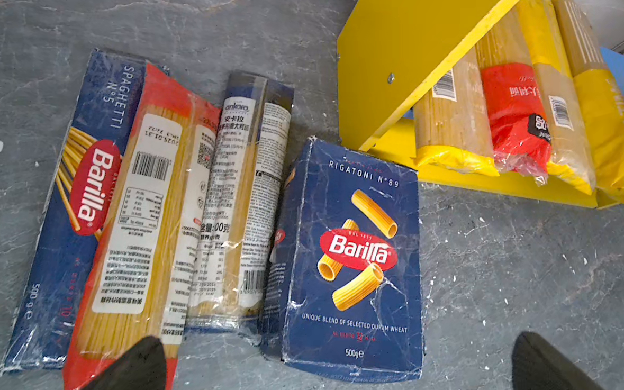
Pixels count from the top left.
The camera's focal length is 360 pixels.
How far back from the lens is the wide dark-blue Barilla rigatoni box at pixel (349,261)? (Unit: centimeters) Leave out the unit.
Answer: 33.1
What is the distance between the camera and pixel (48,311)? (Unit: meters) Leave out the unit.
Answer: 0.294
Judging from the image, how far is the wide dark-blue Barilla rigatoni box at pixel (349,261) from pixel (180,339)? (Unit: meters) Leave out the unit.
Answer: 0.154
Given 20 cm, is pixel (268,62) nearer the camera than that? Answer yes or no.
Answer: no
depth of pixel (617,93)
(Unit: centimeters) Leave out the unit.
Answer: 38.3
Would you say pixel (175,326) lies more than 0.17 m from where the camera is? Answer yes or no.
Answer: yes
